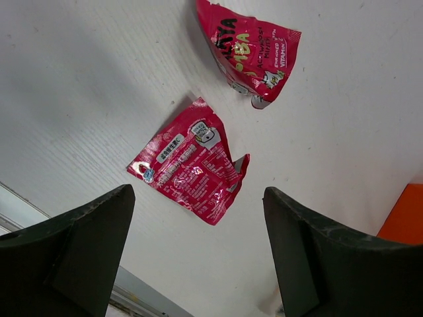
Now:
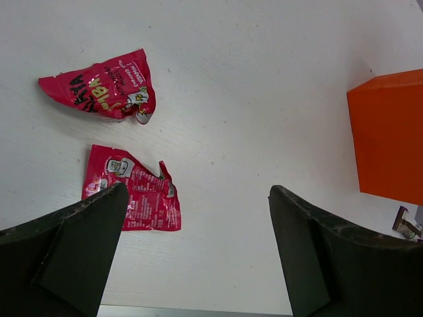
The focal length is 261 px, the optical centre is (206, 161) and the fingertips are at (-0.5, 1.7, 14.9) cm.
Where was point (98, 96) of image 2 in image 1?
[237, 52]
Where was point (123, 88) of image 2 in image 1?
[263, 61]
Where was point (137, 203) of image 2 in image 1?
[196, 178]
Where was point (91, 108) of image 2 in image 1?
[224, 60]
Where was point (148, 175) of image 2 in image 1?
[228, 160]
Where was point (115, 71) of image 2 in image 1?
[265, 38]
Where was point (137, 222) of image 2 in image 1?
[182, 196]
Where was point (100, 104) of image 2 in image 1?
[235, 62]
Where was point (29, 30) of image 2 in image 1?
out of view
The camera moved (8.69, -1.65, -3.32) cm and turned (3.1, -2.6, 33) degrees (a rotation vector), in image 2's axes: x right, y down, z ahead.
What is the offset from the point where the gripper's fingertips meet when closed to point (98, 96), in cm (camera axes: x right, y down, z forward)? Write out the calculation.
Match in image 1: (237, 52)
Lens distortion: small
Without the rotation = (237, 52) rotated by (-3.1, 2.6, -33) degrees = (188, 65)
Shift in x = 188 - 98 = 90 px
Pixels from centre = 188 - 206 = -18 px
Depth = (focal length · move right - pixels from centre · move ahead) / shift = (261 · 8.69 - (-18) · (-3.32)) / 90 = (2268.09 - 59.76) / 90 = 2208.33 / 90 = 24.5 cm
Right of the camera = (x - centre x) · depth / focal length = (98 - 206) · 24.5 / 261 = -10.1 cm
Down from the camera = (y - centre y) · depth / focal length = (96 - 161) · 24.5 / 261 = -6.1 cm
Offset = (right, down, depth) - fingertips = (-10.1, -6.1, 24.5) - (-0.5, 1.7, 14.9) = (-9.6, -7.8, 9.6) cm
If I closed now, would that point be between the fingertips? no
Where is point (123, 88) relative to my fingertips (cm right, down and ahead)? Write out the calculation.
Match in image 1: (263, 61)
Lens distortion: small
Without the rotation = (263, 61) rotated by (-3.1, 2.6, -33) degrees = (214, 58)
Shift in x = 214 - 123 = 91 px
Pixels from centre = 214 - 206 = 8 px
Depth = (focal length · move right - pixels from centre · move ahead) / shift = (261 · 8.69 - 8 · (-3.32)) / 91 = (2268.09 - (-26.56)) / 91 = 2294.65 / 91 = 25.2 cm
Right of the camera = (x - centre x) · depth / focal length = (123 - 206) · 25.2 / 261 = -8.0 cm
Down from the camera = (y - centre y) · depth / focal length = (88 - 161) · 25.2 / 261 = -7.0 cm
Offset = (right, down, depth) - fingertips = (-8.0, -7.0, 25.2) - (-0.5, 1.7, 14.9) = (-7.5, -8.7, 10.3) cm
If I closed now, would that point be between the fingertips? no
